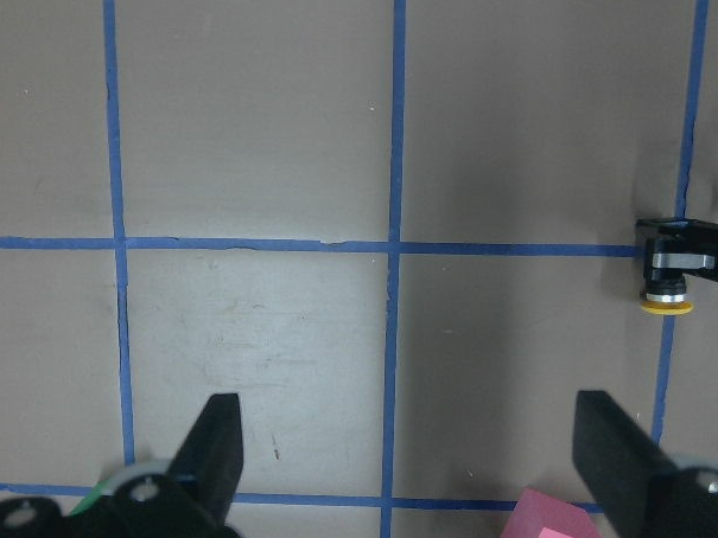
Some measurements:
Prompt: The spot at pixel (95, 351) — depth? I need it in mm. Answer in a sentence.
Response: In this image, the depth of the spot at pixel (95, 351) is roughly 499 mm.

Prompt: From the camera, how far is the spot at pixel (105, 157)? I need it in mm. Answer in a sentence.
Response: The distance between the lens and the spot at pixel (105, 157) is 473 mm.

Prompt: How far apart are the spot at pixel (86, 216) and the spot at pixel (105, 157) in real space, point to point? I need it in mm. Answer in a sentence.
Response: The vector from the spot at pixel (86, 216) to the spot at pixel (105, 157) has a length of 54 mm.

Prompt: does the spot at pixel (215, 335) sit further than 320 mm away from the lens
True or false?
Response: true

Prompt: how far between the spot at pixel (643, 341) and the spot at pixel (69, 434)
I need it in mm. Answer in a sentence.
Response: A string stretched from the spot at pixel (643, 341) to the spot at pixel (69, 434) would measure 522 mm.

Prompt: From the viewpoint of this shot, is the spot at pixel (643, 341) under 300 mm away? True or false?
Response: false

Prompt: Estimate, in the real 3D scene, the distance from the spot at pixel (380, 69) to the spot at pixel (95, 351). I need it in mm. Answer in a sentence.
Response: Measured point to point, the spot at pixel (380, 69) and the spot at pixel (95, 351) are 350 mm apart.

